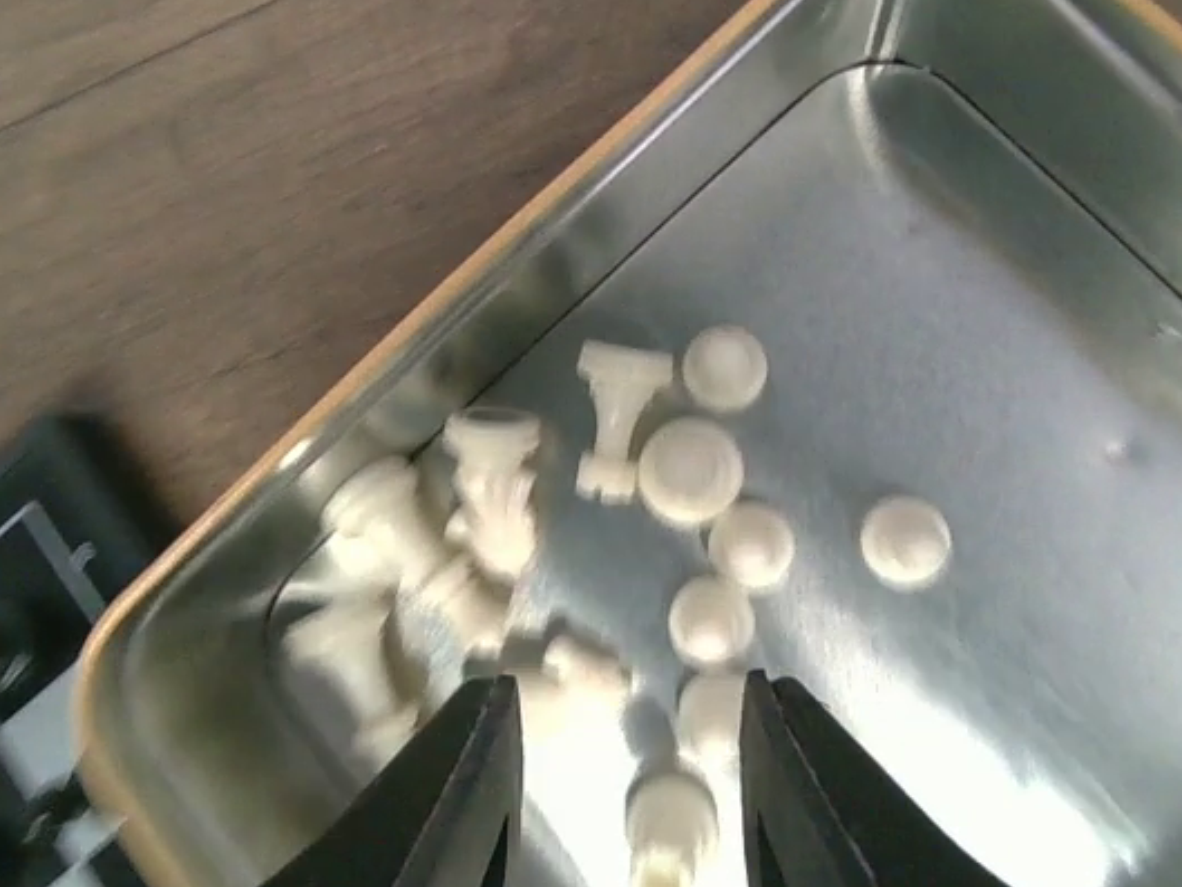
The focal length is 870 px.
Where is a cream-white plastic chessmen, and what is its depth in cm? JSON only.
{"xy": [626, 376], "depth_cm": 15.6}
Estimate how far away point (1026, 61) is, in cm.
14.0
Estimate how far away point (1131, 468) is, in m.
0.16
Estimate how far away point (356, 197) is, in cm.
19.0
